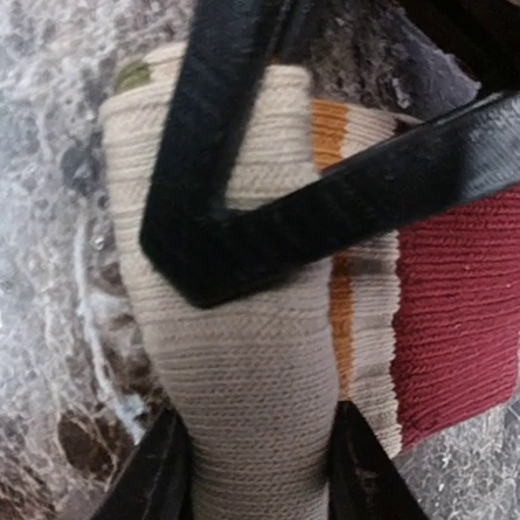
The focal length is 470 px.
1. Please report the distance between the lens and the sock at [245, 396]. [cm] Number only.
7.1
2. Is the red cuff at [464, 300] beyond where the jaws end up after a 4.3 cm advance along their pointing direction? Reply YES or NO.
NO.
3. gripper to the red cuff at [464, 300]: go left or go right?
right
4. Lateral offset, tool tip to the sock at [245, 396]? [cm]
0.2 left
